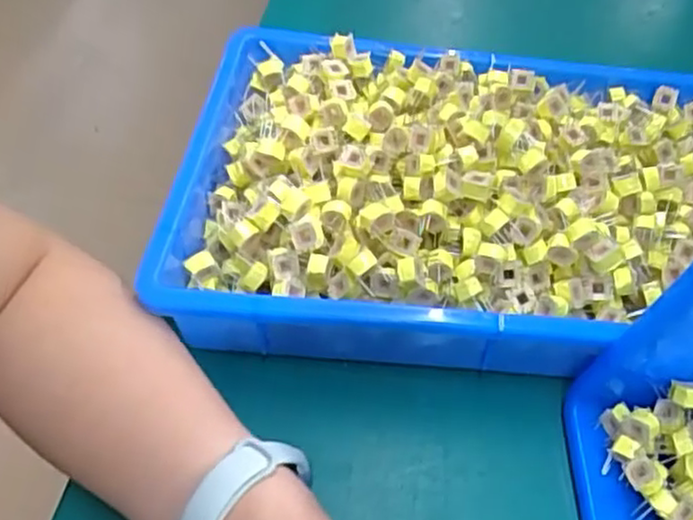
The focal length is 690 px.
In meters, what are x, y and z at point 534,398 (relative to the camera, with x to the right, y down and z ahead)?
(0.108, 0.079, 0.381)

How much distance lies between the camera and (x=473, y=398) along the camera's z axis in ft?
1.260

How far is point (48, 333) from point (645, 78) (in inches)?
15.94

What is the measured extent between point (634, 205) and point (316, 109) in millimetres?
202

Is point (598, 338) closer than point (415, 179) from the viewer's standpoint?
Yes

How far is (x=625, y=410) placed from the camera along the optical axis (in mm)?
341

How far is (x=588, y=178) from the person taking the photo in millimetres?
387

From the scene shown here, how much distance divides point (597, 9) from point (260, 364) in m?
0.802

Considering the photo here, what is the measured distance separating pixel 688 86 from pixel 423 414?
30.3 cm

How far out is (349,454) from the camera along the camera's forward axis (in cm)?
36.3

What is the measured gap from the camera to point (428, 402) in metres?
0.384

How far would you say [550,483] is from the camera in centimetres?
35.1

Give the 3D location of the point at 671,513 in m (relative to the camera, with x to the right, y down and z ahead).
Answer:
(0.156, 0.122, 0.310)

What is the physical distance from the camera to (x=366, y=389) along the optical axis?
0.392 metres

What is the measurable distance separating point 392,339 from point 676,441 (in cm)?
15.4

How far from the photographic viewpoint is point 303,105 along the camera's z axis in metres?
0.438

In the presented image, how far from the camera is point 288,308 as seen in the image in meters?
0.348

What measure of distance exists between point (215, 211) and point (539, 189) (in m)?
0.190

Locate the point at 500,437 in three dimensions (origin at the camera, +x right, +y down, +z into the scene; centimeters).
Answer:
(8.5, 9.8, 36.8)
